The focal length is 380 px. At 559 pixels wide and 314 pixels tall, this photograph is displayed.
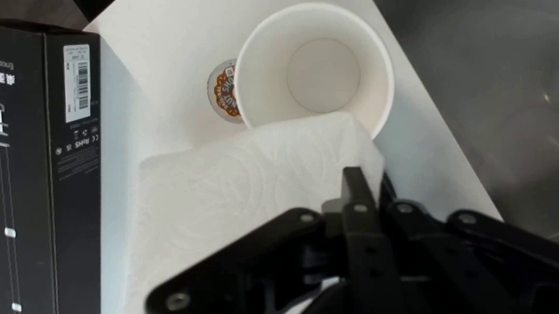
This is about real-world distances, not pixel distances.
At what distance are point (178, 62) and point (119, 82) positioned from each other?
0.208 feet

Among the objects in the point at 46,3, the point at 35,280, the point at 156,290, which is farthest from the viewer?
the point at 46,3

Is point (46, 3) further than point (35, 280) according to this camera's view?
Yes

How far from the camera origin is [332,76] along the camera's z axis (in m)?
0.318

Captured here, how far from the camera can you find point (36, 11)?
132.9 centimetres

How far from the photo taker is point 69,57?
1.044 feet

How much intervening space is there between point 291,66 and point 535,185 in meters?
0.394

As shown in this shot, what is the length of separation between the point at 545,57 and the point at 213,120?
403mm

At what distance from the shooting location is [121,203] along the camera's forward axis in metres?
0.406

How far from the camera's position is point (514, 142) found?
48.9cm

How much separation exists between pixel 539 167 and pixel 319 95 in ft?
1.170

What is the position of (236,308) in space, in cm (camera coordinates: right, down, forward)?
(-1.0, 3.4, 8.7)

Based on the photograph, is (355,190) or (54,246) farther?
(54,246)

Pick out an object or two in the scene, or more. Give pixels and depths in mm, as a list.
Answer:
- sink (500, 70): 469 mm
- paper cup (318, 72): 319 mm
- counter (173, 24): 336 mm

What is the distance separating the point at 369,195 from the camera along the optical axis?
0.138 metres

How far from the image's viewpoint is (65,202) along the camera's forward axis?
355 mm

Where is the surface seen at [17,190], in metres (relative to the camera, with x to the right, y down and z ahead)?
(-0.228, 0.029, 0.340)

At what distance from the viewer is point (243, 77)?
0.242m
